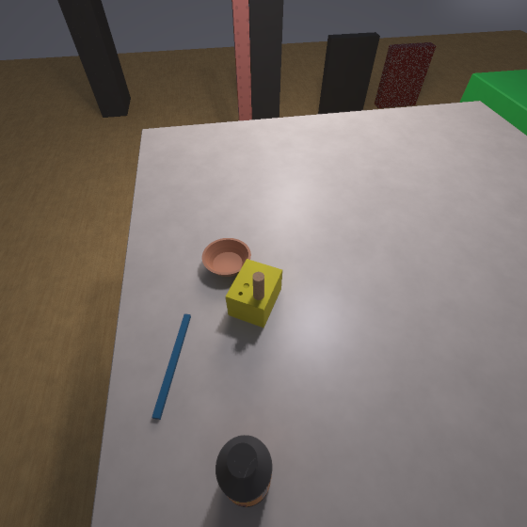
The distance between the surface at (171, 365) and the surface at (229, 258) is 23.2 centimeters.
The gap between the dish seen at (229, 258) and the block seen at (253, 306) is 0.6 centimeters.
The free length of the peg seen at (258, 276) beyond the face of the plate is 5.1 centimeters.
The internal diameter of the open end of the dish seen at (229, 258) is 8.3 centimeters.
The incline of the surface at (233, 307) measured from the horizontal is 90 deg.
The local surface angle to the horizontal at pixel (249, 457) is 0 deg.
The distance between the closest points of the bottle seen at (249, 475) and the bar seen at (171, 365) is 11.1 centimeters.
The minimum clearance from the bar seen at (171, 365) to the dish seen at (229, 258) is 8.5 centimeters.
